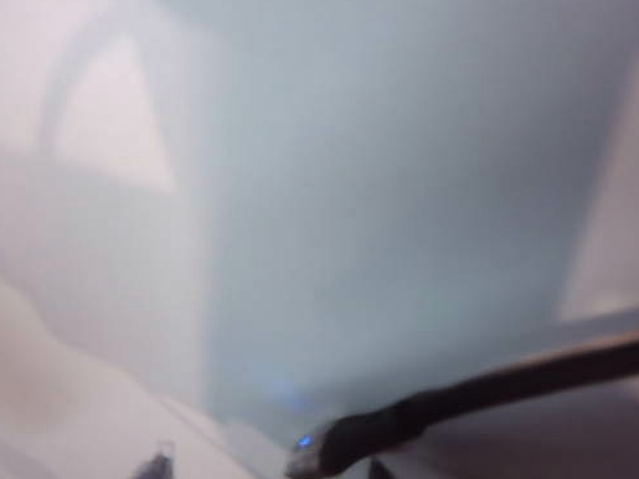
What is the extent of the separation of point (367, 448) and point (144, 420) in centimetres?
10.4

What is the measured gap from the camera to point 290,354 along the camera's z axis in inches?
4.32

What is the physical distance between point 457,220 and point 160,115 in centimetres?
4.5

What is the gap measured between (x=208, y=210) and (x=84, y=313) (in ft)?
0.245

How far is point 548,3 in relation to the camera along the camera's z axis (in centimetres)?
4.9

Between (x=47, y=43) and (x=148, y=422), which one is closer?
(x=47, y=43)

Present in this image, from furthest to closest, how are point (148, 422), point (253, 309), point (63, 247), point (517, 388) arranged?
point (148, 422) > point (63, 247) > point (253, 309) > point (517, 388)

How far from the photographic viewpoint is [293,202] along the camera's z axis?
8.1cm

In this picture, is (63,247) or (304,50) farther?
(63,247)

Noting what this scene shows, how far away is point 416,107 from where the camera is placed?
6.1cm

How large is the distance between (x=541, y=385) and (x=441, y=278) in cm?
1.9

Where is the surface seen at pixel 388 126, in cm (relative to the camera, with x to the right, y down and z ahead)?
(0.8, -1.3, 6.5)

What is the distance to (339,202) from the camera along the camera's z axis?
7.7 cm

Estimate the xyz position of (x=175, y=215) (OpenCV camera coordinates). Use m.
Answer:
(-0.024, -0.004, 0.099)

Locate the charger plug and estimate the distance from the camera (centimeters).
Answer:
(333, 443), 10.6 centimeters

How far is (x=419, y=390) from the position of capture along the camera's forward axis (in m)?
0.096

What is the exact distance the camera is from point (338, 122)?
6.8 cm

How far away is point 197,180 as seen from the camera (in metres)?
0.089
